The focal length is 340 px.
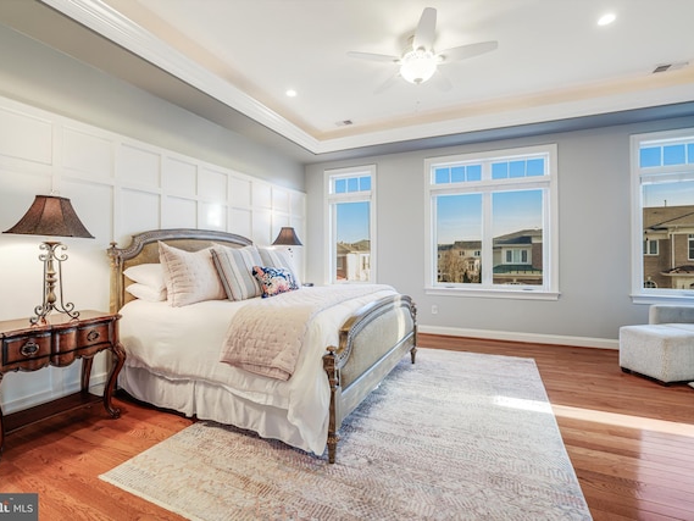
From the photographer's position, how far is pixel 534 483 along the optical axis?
1.77 metres

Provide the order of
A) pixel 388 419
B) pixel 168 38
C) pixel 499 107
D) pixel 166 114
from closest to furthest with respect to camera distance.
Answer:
pixel 388 419, pixel 168 38, pixel 166 114, pixel 499 107

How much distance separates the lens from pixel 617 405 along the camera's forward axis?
268 cm

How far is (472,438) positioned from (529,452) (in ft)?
1.07

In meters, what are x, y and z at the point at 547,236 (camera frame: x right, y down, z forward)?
(2.74, -0.33, 4.64)

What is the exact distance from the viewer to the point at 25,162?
240 cm

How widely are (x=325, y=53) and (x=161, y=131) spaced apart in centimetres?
182

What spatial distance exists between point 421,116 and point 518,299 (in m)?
2.85

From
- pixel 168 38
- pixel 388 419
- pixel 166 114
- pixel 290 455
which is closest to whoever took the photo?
pixel 290 455

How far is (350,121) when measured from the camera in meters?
4.75

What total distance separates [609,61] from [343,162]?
3.53 meters

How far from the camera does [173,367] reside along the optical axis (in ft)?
7.85

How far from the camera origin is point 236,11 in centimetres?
259

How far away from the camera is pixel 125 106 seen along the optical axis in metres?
3.07

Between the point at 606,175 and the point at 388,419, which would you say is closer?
the point at 388,419

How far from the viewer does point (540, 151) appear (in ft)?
15.0

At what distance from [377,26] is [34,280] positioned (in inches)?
130

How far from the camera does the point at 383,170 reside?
539 cm

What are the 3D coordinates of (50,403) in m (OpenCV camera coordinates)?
(-2.15, 1.03, 2.42)

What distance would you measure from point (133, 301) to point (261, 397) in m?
1.60

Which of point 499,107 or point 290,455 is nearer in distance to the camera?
point 290,455

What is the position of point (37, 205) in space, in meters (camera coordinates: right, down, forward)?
(-2.02, -0.36, 2.17)

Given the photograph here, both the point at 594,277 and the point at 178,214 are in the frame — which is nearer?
the point at 178,214
